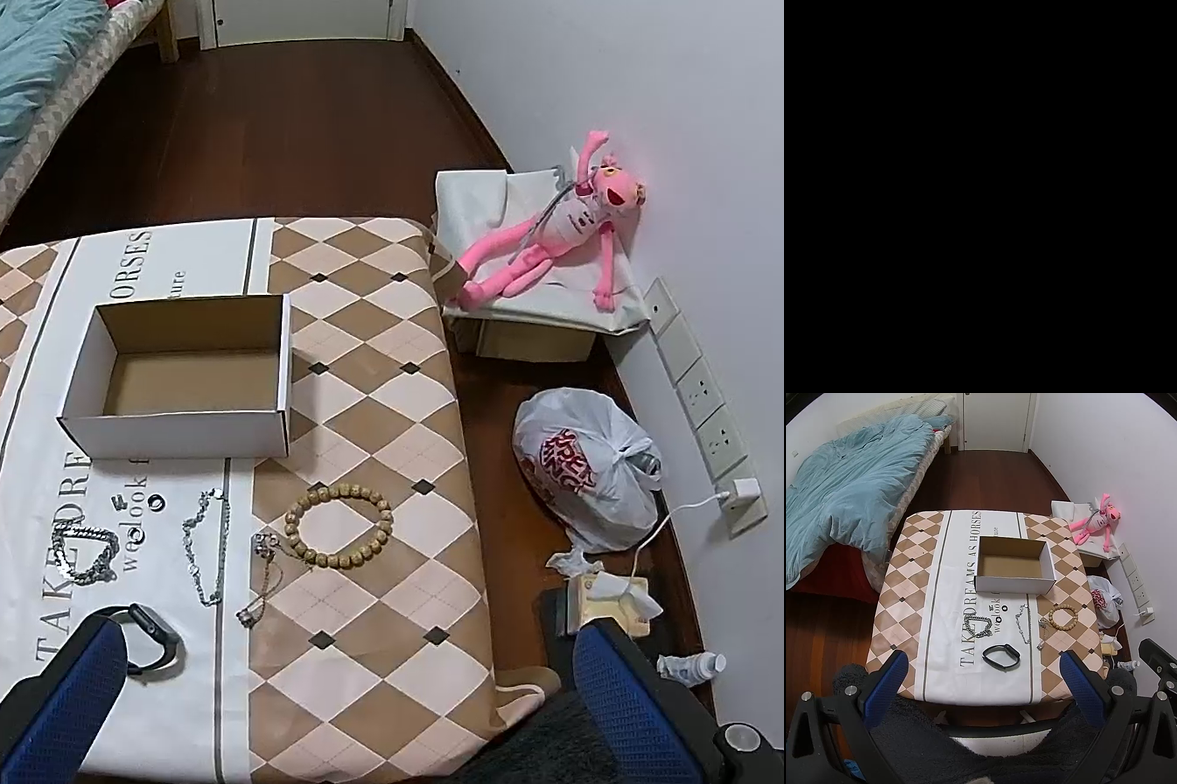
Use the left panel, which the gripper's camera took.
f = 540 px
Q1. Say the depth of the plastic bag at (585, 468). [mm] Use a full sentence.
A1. The plastic bag at (585, 468) is at a depth of 756 millimetres.

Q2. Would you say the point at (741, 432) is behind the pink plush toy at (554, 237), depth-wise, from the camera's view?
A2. No

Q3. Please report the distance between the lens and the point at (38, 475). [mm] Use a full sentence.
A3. From the lens, the point at (38, 475) is about 394 millimetres away.

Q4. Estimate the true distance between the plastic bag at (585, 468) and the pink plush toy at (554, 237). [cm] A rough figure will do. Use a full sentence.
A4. A straight line from the plastic bag at (585, 468) to the pink plush toy at (554, 237) would be 45 centimetres long.

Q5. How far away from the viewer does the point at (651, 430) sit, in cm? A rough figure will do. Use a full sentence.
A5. Relative to the camera, the point at (651, 430) sits at a depth of 90 centimetres.

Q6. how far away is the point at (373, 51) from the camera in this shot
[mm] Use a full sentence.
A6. The depth of the point at (373, 51) is 2101 millimetres.

